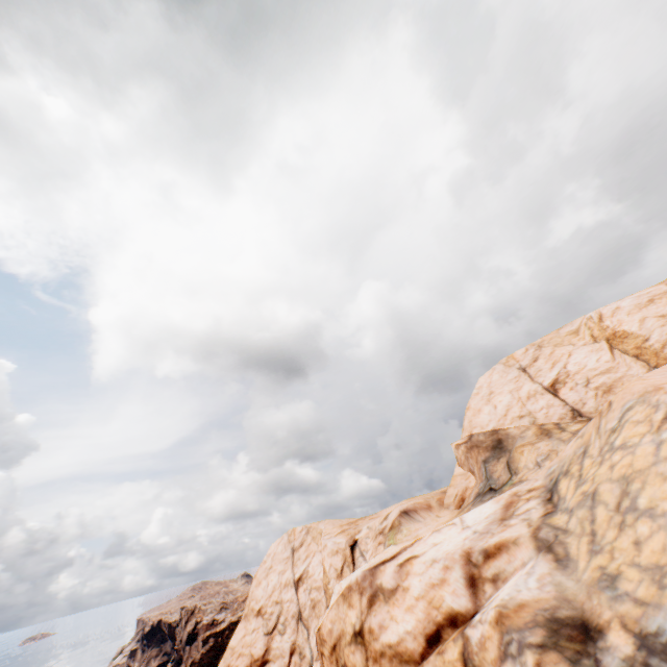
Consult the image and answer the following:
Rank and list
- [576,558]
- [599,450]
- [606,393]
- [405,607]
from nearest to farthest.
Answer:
[576,558], [599,450], [405,607], [606,393]

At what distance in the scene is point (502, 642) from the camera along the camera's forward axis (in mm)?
9297

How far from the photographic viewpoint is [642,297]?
84.3 ft

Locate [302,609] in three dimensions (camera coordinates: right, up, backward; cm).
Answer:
(-367, -3288, -3978)

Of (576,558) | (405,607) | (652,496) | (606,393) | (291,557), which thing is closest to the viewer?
(652,496)

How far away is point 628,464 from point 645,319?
21.4 metres

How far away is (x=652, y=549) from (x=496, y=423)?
91.9 ft

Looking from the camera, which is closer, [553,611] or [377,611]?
[553,611]

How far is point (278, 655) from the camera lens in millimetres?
38625

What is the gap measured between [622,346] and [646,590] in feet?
80.3

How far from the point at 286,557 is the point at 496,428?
3443 centimetres

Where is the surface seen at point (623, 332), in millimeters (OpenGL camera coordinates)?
(22778, 41, -26172)

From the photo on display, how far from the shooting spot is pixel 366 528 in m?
36.8

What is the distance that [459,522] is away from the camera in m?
14.3

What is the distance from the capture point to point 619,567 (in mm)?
8656

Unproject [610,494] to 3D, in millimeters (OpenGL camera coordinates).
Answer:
(8271, -4813, -9969)

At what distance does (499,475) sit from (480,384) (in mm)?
13923

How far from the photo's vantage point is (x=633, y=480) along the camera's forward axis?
9484 millimetres

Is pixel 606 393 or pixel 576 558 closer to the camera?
pixel 576 558

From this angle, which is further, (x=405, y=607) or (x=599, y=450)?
(x=405, y=607)

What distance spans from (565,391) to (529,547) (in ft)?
78.2

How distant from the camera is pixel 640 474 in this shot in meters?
9.40

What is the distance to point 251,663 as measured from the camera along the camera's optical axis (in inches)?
1577
